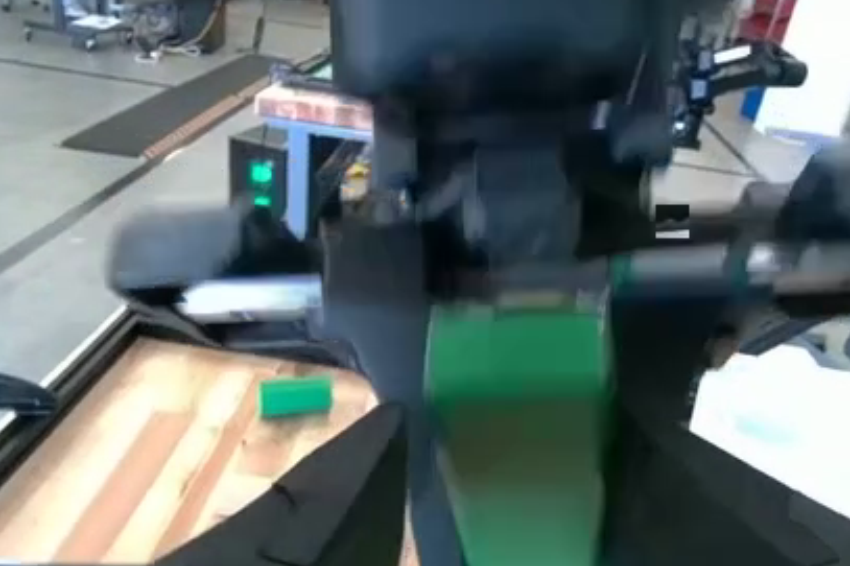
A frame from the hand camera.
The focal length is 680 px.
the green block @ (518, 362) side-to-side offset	0.2 centimeters to the left
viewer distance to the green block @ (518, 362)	9.5 centimeters
